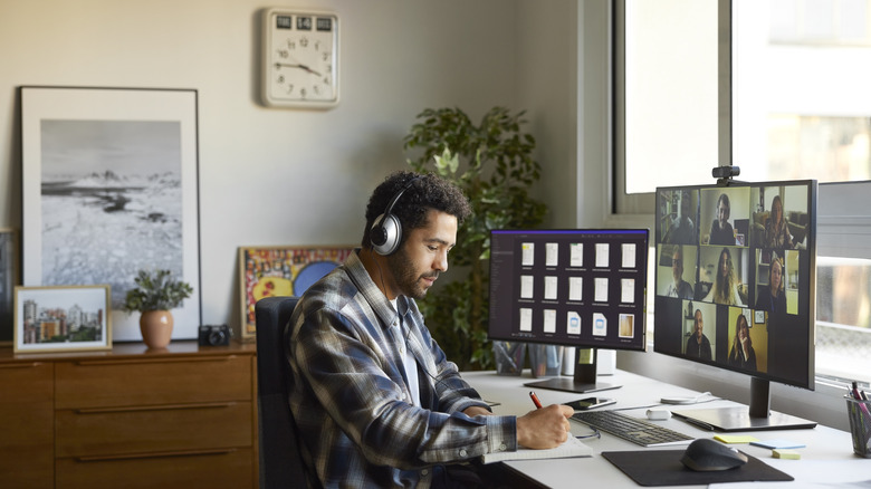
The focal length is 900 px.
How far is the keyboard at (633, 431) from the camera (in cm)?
209.2
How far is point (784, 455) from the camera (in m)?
1.838
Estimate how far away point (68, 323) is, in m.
3.570
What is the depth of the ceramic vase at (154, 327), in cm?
358.0
